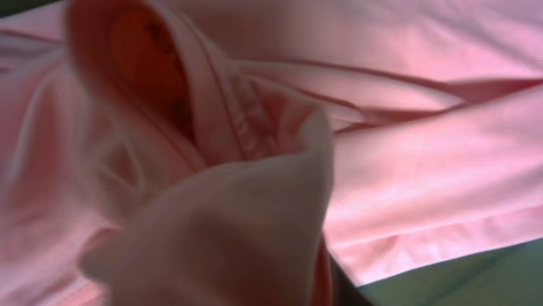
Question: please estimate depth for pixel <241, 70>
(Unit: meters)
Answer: About 0.119 meters from the camera.

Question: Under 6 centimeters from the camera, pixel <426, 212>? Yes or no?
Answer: no

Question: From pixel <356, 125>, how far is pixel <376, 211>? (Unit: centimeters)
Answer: They're about 4.6 centimeters apart.

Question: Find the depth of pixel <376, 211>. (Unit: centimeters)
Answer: The camera is 14.0 centimeters from pixel <376, 211>.

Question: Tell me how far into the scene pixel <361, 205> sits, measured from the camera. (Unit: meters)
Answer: That's 0.135 meters.

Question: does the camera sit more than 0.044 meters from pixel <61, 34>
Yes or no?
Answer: yes

